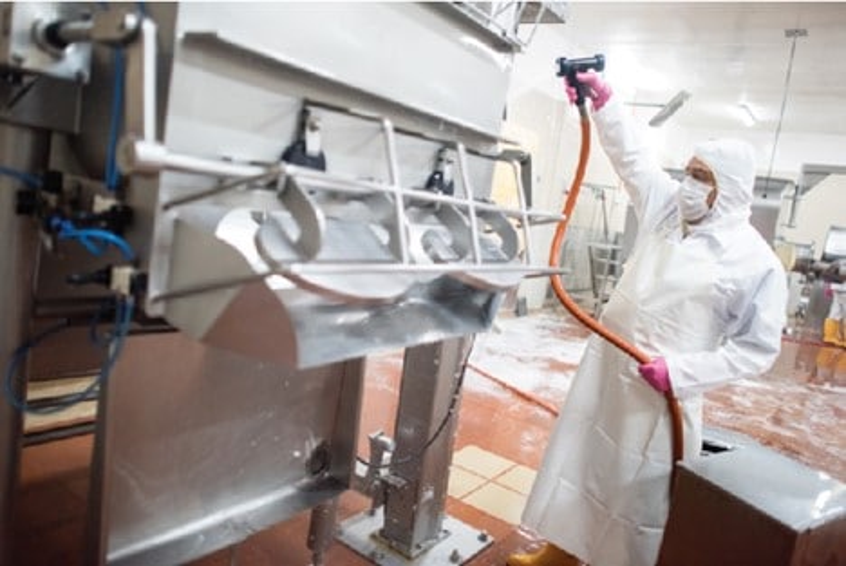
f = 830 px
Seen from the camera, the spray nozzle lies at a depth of 10.5 ft.
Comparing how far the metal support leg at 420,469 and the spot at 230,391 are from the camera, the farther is the metal support leg at 420,469.
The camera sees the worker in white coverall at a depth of 10.4 ft.
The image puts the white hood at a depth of 10.3 ft.
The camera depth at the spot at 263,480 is 9.6 ft.
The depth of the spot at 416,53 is 8.4 ft.
